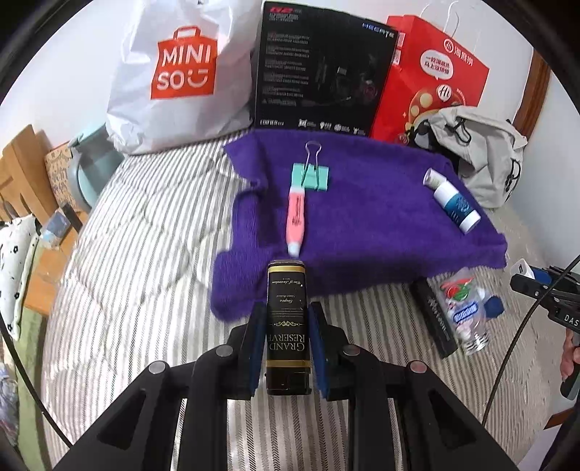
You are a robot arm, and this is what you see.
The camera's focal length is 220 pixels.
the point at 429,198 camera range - 27cm
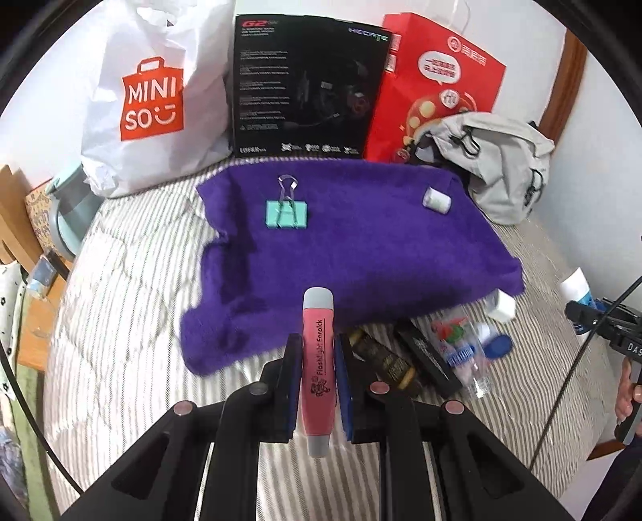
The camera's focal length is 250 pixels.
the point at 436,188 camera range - 33cm
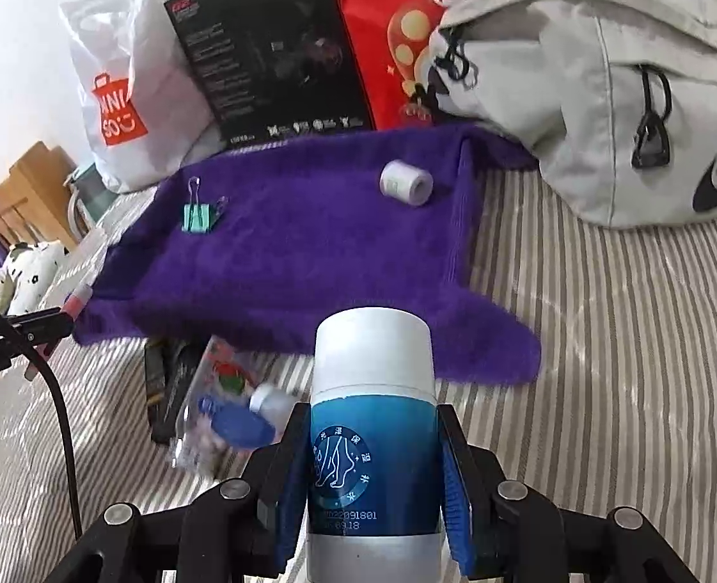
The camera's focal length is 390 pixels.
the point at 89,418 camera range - 26cm
